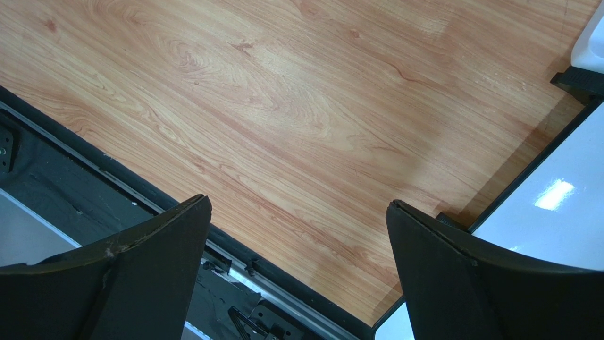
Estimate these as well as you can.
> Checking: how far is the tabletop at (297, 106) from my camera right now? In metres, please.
Around 0.308m.
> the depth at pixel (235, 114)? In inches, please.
Around 13.0in.
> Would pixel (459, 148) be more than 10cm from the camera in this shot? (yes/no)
Yes.
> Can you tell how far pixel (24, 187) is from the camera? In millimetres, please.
Around 450mm.
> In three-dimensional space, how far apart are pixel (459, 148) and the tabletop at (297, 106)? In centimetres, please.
Around 15.6cm.
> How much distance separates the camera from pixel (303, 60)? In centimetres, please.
Around 29.5cm.
